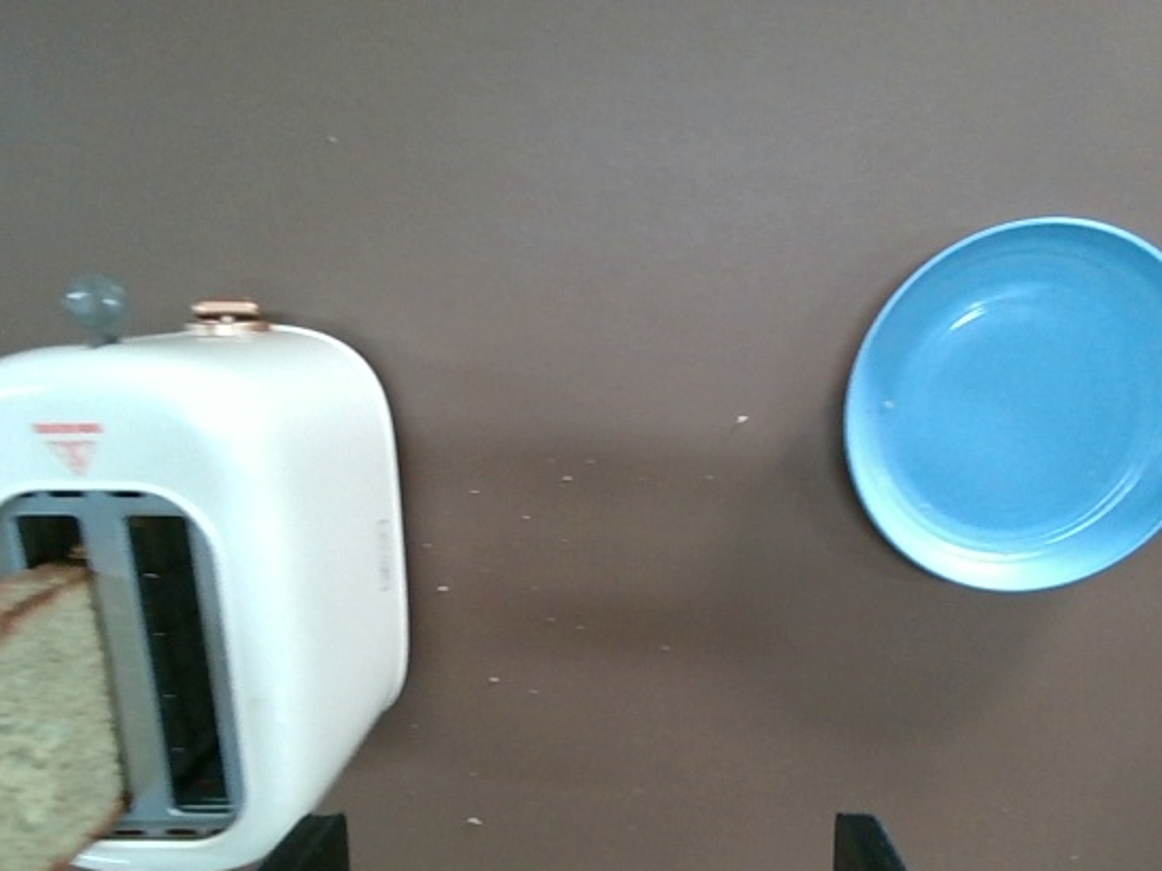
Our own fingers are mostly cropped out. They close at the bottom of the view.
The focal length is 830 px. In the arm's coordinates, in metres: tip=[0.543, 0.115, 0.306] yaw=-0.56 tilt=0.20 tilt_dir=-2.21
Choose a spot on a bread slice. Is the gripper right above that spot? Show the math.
Bread slice: pixel (32, 731)
Where the gripper would land: (636, 470)
Offset right in the image ≈ -0.213 m
Offset up in the image ≈ -0.048 m
Image right, in the arm's axes = (cos(yaw), sin(yaw)) = (cos(-0.56), sin(-0.56)) = (0.847, -0.531)
Image up, in the arm's axes = (-sin(yaw), cos(yaw)) = (0.531, 0.847)
Move = offset right × image right + offset up × image up = -0.213 × (0.847, -0.531) + (-0.048) × (0.531, 0.847) = (-0.206, 0.072) m
New position = tip + move = (0.543, 0.115) + (-0.206, 0.072) = (0.337, 0.187) m
Distance to move = √((-0.206)² + 0.072²) = 0.218 m
Lined up (within 0.02 m)? 0.218 ≥ 0.02, so no
